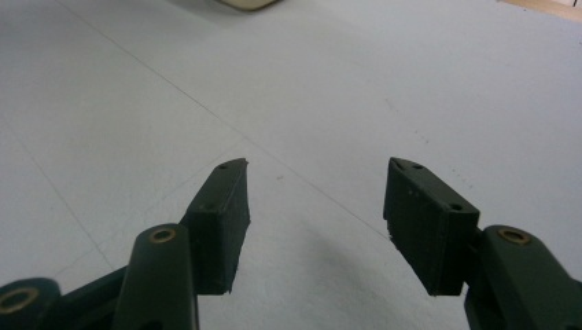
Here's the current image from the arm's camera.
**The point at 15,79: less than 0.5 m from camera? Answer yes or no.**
Yes.

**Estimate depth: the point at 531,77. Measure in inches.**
Approximately 8.5 in.

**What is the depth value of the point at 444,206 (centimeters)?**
Approximately 7.1 cm.

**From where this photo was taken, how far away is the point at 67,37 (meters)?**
Approximately 0.247 m.

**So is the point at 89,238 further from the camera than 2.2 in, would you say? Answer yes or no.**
Yes.

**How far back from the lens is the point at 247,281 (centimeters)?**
Approximately 12.6 cm.

